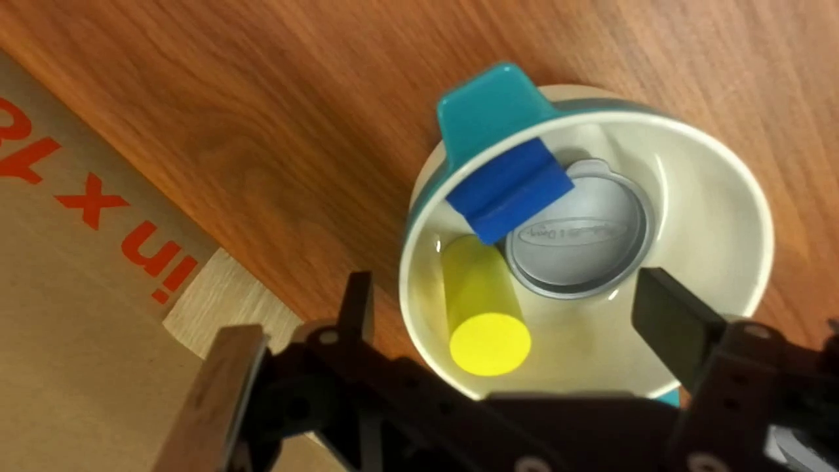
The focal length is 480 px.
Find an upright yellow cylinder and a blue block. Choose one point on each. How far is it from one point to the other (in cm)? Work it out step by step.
Upright yellow cylinder: at (482, 295), depth ≈ 17.9 cm
Blue block: at (512, 190), depth ≈ 17.0 cm
Difference in the image plane ≈ 3.9 cm
Depth difference = 17.9 − 17.0 = 0.9 cm
Total distance = √(difference in the image plane² + depth difference²) = √(3.9² + 0.9²) = 4.0 cm
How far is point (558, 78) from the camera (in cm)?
19.4
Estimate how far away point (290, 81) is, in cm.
19.6
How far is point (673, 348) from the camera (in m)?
0.138
